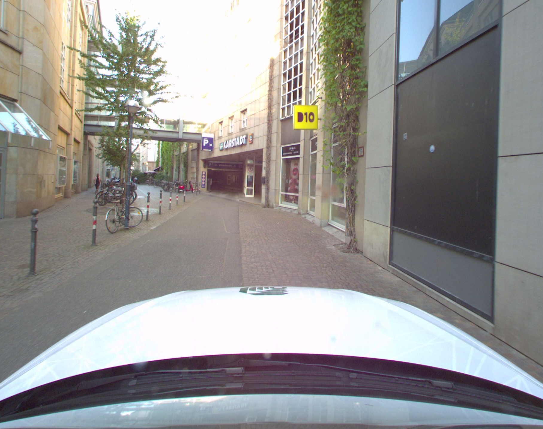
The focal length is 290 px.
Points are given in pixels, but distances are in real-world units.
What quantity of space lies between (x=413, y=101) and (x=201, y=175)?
86.0ft

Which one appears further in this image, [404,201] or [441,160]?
[404,201]

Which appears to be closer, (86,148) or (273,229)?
(273,229)

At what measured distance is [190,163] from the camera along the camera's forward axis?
33371 mm

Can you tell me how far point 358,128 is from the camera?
20.7 feet

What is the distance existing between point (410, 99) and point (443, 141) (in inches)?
39.8

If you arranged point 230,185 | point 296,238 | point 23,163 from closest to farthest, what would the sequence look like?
point 296,238
point 23,163
point 230,185

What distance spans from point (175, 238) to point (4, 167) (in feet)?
22.1

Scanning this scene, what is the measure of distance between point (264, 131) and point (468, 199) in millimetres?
13738

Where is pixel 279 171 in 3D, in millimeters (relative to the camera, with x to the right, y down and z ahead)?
(413, -2270, 15250)

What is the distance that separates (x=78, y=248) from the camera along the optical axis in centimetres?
634

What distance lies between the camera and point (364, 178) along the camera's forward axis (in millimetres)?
5904

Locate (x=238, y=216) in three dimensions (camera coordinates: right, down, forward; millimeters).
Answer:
(-1343, 24, 11835)

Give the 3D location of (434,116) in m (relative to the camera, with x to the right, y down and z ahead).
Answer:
(2.15, -1.29, 3.79)

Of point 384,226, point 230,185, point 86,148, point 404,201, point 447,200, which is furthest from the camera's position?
point 230,185

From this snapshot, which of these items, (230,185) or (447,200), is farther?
(230,185)

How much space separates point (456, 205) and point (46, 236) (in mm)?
8722

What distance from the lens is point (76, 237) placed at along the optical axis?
291 inches

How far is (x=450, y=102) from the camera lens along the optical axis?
346 centimetres

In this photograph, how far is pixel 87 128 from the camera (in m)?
22.4

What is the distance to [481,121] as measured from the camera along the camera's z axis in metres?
3.05

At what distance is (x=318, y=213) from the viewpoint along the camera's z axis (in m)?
9.69

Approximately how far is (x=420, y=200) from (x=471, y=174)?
101cm
